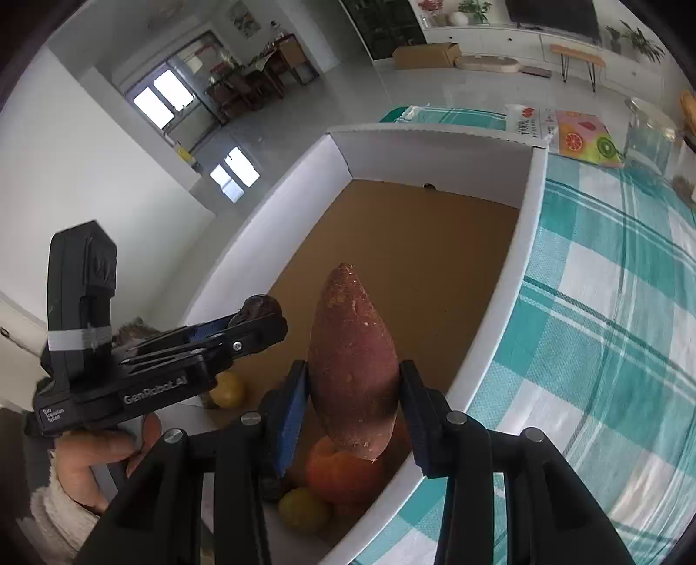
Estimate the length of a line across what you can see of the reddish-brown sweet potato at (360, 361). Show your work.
Physical size ≈ 3.7 cm
Opposite edges: (308, 361), (397, 361)
Size in pixels = 397 - 308 = 89 px
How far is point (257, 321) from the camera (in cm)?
15.3
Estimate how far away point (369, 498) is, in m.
0.171
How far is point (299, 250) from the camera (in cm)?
38.7
